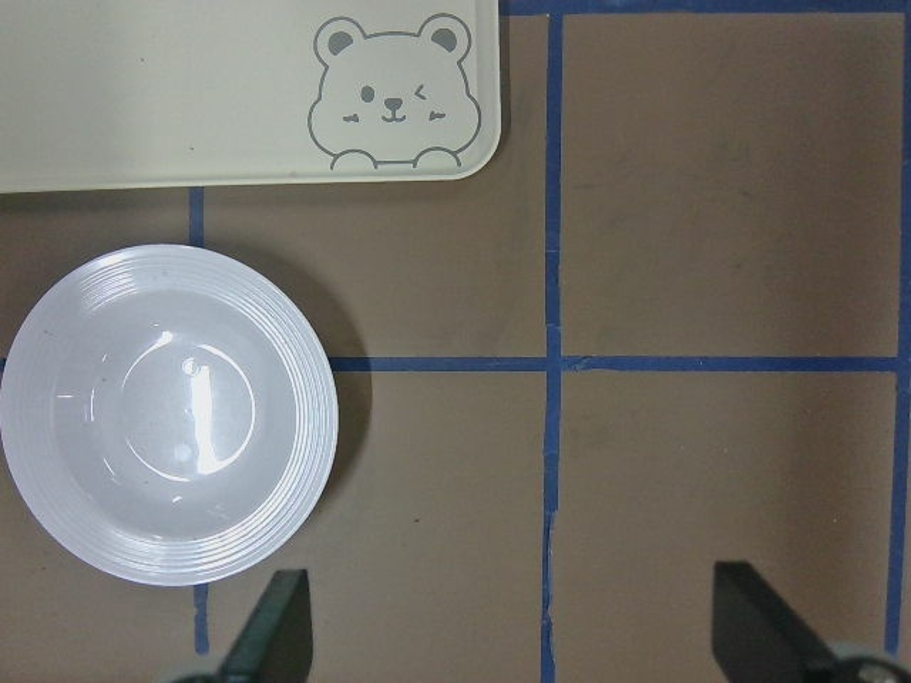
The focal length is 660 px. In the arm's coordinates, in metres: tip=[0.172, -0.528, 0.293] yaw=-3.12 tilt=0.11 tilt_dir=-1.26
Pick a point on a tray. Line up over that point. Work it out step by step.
Tray: pixel (162, 91)
Spot straight below the gripper: (491, 431)
Offset right in the image ≈ -0.217 m
Offset up in the image ≈ 0.234 m
Image right, in the arm's axes = (cos(yaw), sin(yaw)) = (cos(-3.12), sin(-3.12)) = (-1.000, -0.022)
Image up, in the arm's axes = (-sin(yaw), cos(yaw)) = (0.022, -1.000)
Move = offset right × image right + offset up × image up = -0.217 × (-1.000, -0.022) + 0.234 × (0.022, -1.000) = (0.222, -0.229) m
New position = tip + move = (0.172, -0.528) + (0.222, -0.229) = (0.394, -0.757) m
Distance to move = √(0.222² + (-0.229)²) = 0.319 m
Lined up already (within 0.02 m)? 0.319 ≥ 0.02, so no
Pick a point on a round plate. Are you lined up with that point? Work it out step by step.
Round plate: pixel (168, 409)
Spot straight below the gripper: (491, 431)
Offset right in the image ≈ -0.221 m
Offset up in the image ≈ 0.020 m
Image right, in the arm's axes = (cos(yaw), sin(yaw)) = (cos(-3.12), sin(-3.12)) = (-1.000, -0.022)
Image up, in the arm's axes = (-sin(yaw), cos(yaw)) = (0.022, -1.000)
Move = offset right × image right + offset up × image up = -0.221 × (-1.000, -0.022) + 0.020 × (0.022, -1.000) = (0.221, -0.015) m
New position = tip + move = (0.172, -0.528) + (0.221, -0.015) = (0.393, -0.543) m
Distance to move = √(0.221² + (-0.015)²) = 0.222 m
Lined up (within 0.02 m)? 0.222 ≥ 0.02, so no
